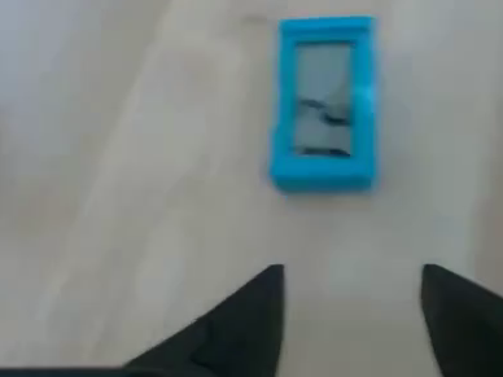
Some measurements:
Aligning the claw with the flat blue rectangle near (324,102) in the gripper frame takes 6 millimeters to the left and 40 millimeters up.
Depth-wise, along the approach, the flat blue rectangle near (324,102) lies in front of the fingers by 42 millimeters.
